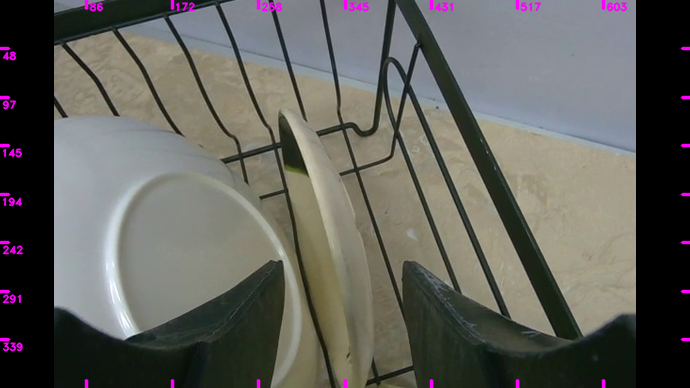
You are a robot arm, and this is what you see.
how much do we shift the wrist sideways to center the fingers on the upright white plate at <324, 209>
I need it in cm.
Left 0.6cm
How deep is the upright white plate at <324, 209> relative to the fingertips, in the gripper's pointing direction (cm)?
~2.0cm
